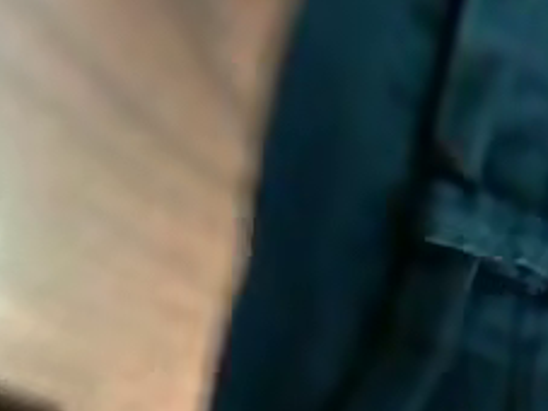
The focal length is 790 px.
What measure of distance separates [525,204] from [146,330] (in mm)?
125

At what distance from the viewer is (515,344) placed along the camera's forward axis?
286mm

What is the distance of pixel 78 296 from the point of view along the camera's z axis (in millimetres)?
245

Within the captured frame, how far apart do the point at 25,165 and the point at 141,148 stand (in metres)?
0.03

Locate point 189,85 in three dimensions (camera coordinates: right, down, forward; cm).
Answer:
(-2.4, -3.3, 21.9)

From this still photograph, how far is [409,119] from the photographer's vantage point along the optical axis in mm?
249

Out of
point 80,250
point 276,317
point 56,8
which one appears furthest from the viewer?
point 276,317

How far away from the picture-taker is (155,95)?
21.7 centimetres

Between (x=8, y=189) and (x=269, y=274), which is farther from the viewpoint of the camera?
(x=269, y=274)

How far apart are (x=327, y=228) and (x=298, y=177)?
0.066ft

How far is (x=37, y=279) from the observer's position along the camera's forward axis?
0.23 meters

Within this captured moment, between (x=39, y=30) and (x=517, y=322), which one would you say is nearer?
(x=39, y=30)

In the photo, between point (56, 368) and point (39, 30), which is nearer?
point (39, 30)

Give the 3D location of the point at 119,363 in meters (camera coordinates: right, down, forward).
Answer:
(-0.053, 0.055, 0.267)

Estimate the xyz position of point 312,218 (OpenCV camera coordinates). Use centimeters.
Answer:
(1.1, 0.4, 25.3)

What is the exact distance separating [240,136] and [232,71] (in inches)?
0.82

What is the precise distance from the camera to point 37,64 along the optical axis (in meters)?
0.20

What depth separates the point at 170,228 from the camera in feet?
0.80

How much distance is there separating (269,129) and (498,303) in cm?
10.1

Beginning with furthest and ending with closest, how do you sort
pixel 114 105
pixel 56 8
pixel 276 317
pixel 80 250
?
pixel 276 317
pixel 80 250
pixel 114 105
pixel 56 8

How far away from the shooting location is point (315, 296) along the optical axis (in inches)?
10.32

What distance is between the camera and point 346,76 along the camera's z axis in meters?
0.23
